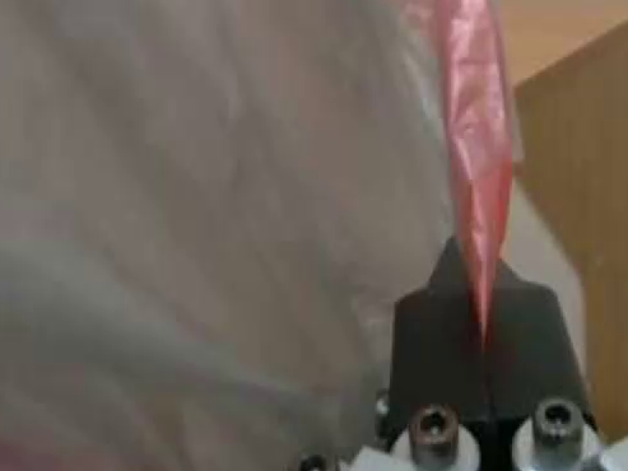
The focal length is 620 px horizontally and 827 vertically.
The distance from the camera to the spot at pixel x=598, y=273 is 0.530 m.
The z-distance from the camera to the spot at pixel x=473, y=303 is 0.117 m.
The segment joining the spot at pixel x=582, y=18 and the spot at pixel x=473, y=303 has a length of 0.486 m.
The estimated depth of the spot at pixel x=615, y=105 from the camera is 0.507 m.
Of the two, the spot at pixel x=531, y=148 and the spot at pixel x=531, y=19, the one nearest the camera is the spot at pixel x=531, y=148.
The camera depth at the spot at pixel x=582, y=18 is 0.524 m.
